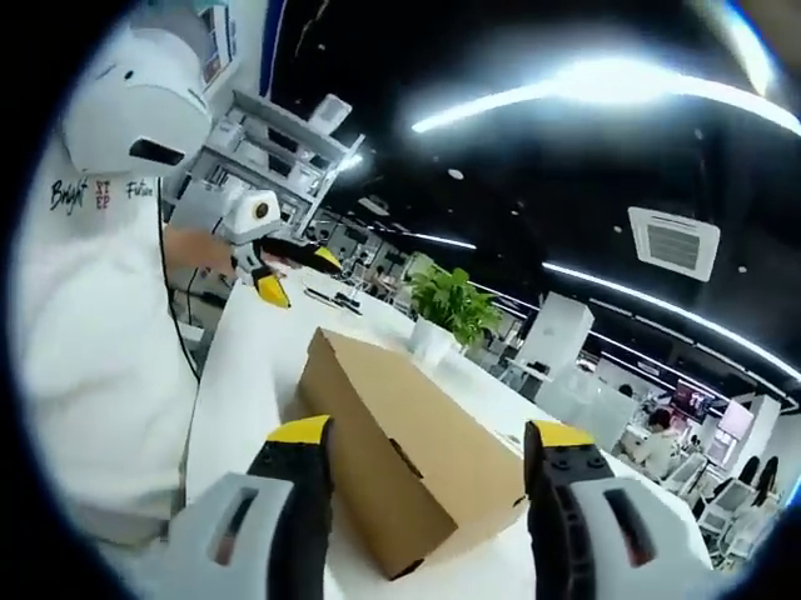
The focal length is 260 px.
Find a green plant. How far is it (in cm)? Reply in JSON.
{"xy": [446, 300], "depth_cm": 84.0}
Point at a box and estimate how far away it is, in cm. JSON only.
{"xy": [429, 484], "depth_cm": 13.8}
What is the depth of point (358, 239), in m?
5.917
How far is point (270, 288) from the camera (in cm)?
26.3
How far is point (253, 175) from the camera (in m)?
1.808
